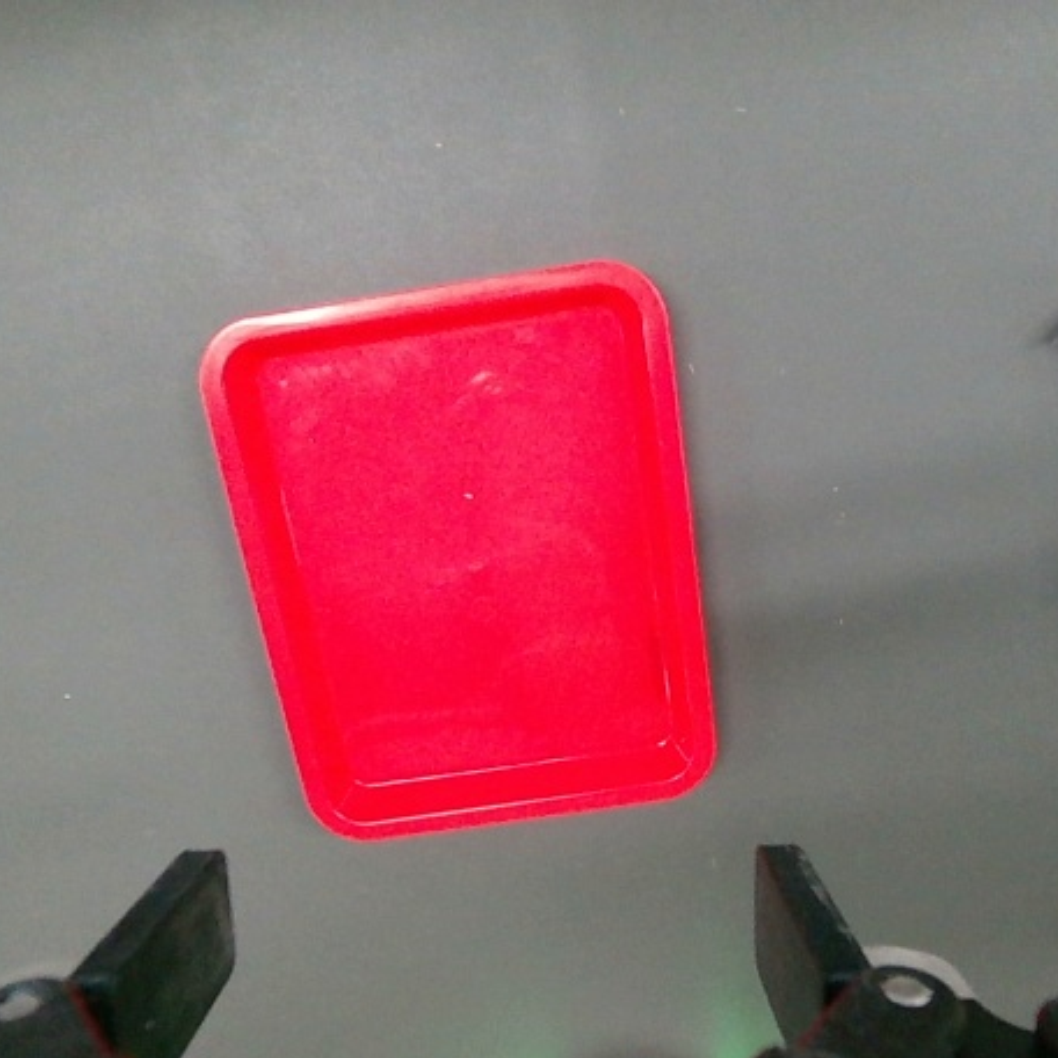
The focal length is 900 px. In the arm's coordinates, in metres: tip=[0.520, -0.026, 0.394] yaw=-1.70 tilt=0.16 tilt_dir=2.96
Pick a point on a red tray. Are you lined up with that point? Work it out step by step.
Red tray: at (455, 458)
Going straight down, the gripper lands at: (540, 509)
Offset right in the image ≈ -0.051 m
Offset up in the image ≈ 0.033 m
Image right, in the arm's axes = (cos(yaw), sin(yaw)) = (cos(-1.70), sin(-1.70)) = (-0.129, -0.992)
Image up, in the arm's axes = (-sin(yaw), cos(yaw)) = (0.992, -0.129)
Move = offset right * image right + offset up * image up = -0.051 * (-0.129, -0.992) + 0.033 * (0.992, -0.129) = (0.039, 0.046) m
Target = tip + move = (0.520, -0.026) + (0.039, 0.046) = (0.559, 0.020) m
Distance to move = sqrt(0.039^2 + 0.046^2) = 0.060 m
Lined up (within 0.02 m)? 0.060 >= 0.02, so no
